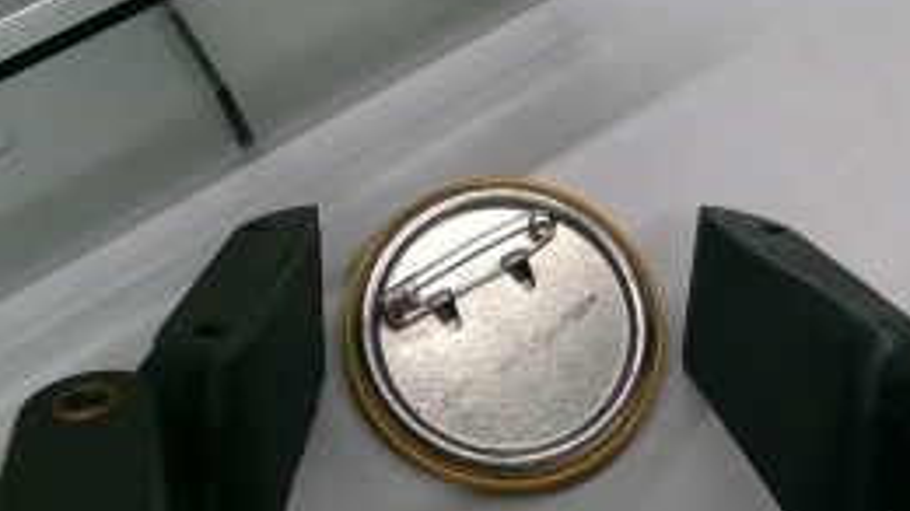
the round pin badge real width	1.7 inches.
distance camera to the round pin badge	4.2 inches.
